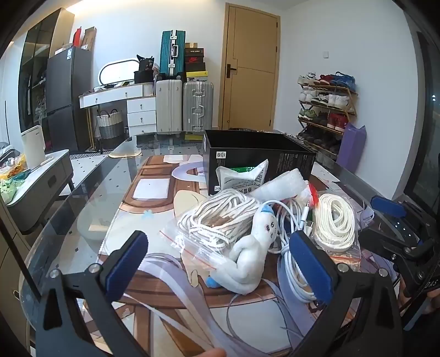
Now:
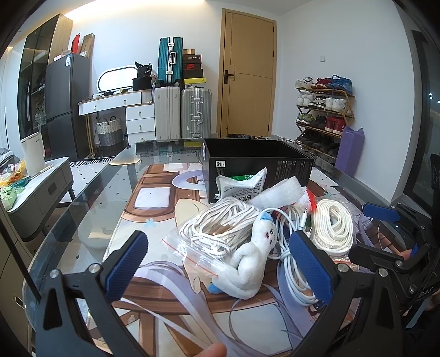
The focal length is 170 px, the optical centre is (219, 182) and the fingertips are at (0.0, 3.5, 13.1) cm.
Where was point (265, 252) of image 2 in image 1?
[265, 245]
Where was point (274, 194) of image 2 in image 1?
[275, 187]
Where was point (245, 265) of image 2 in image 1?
[244, 258]
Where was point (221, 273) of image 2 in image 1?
[219, 267]
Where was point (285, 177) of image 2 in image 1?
[287, 170]
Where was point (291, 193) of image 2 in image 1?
[293, 185]
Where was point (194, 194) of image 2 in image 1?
[193, 186]
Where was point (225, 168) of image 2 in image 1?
[225, 159]
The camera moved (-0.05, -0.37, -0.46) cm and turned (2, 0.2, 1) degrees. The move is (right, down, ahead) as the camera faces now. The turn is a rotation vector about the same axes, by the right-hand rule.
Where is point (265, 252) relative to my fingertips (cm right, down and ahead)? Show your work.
Match in image 1: (265, 245)
Lens distortion: small
With the camera's turn undone = (265, 245) rotated by (-2, -0.2, -1) degrees = (266, 251)
Shift in x = 266 - 265 = 1 px, too small to triangulate
Estimated depth ≈ 14.2 cm
Right of the camera ≈ 4.2 cm
Down from the camera ≈ 6.5 cm
Offset = (right, down, depth) - fingertips = (4.2, 6.5, 14.2) - (0.0, 3.5, 13.1) = (4.2, 3.0, 1.1) cm
Between the fingers? no
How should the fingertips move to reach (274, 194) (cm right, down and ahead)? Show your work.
Match in image 1: (275, 187)
Lens distortion: small
With the camera's turn undone = (275, 187) rotated by (-2, -0.2, -1) degrees = (275, 192)
Shift in y = 192 - 194 = -2 px, too small to triangulate
Estimated depth ≈ 18.6 cm
Right of the camera ≈ 6.3 cm
Down from the camera ≈ 1.4 cm
Offset = (right, down, depth) - fingertips = (6.3, 1.4, 18.6) - (0.0, 3.5, 13.1) = (6.3, -2.1, 5.5) cm
Between the fingers? no
